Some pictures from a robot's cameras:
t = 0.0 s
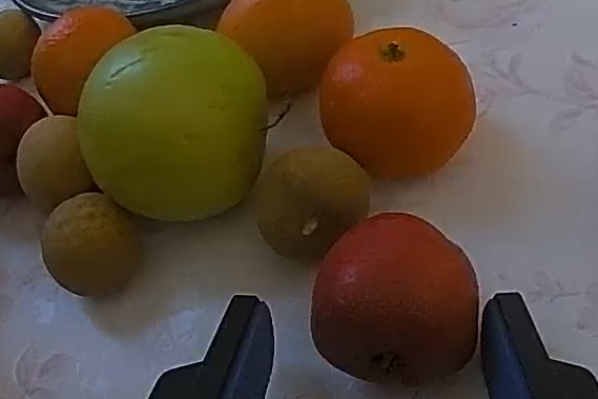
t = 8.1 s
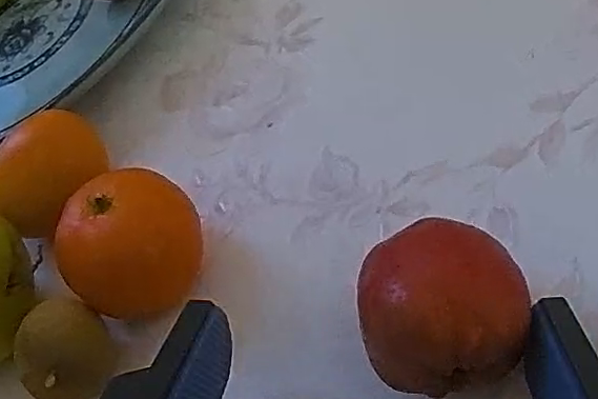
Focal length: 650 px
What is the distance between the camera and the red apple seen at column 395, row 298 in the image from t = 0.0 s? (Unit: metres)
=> 0.110 metres
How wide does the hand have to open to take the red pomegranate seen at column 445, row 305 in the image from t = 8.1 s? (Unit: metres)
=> 0.031 metres
